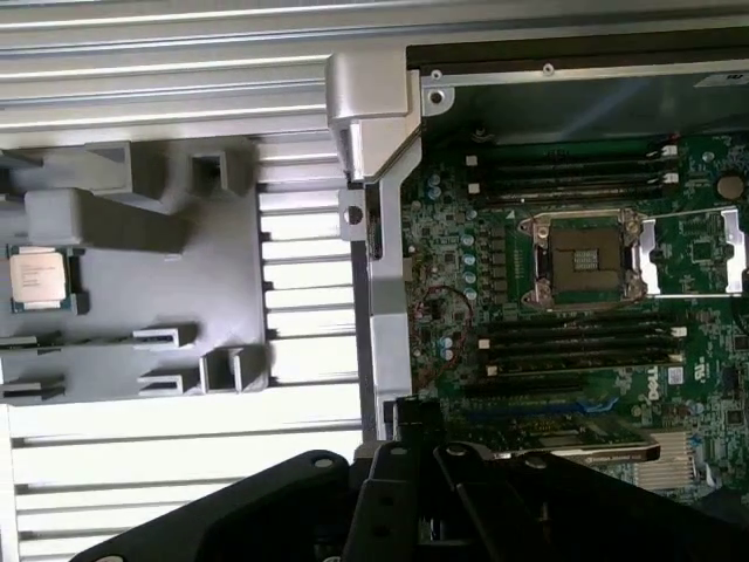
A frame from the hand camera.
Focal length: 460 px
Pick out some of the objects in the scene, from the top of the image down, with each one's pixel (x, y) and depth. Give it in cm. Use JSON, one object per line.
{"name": "CPU processor chip", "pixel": [584, 260], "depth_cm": 35.0}
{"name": "CPU processor chip", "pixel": [40, 276], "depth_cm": 34.9}
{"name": "green motherboard", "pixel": [585, 301], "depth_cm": 35.3}

